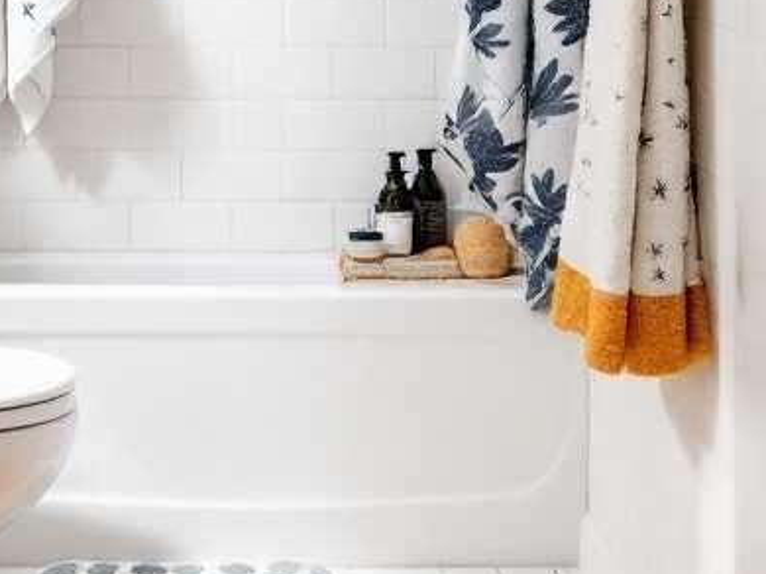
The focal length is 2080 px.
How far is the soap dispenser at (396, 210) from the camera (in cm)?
420.3
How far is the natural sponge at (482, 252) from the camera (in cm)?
408.2
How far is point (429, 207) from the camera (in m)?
4.26
